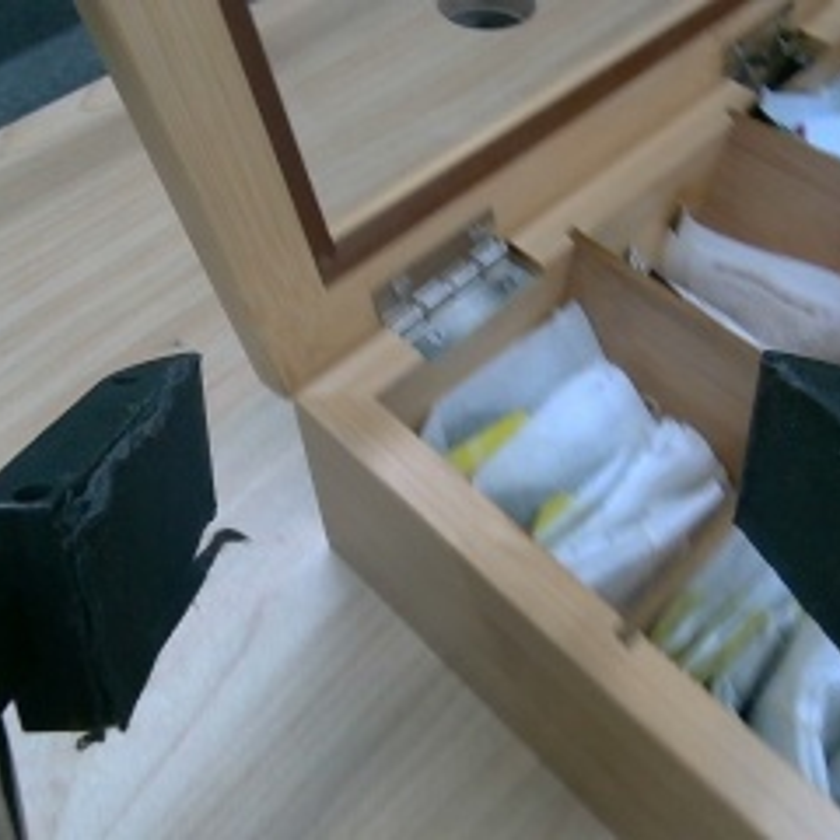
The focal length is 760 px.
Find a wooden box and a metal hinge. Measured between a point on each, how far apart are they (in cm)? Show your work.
Wooden box: pixel (565, 124), depth ~ 18.8 cm
Metal hinge: pixel (449, 292), depth ~ 17.6 cm
Difference across the image ~ 5.3 cm
Depth difference = 18.8 - 17.6 = 1.2 cm
Total distance = sqrt(difference across the image**2 + depth difference**2) = sqrt(5.3**2 + 1.2**2) = 5.4 cm
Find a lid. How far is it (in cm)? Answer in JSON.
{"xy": [358, 124], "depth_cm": 32.9}
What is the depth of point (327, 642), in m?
0.205
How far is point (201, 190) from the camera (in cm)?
13.0
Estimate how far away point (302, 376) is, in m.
0.162
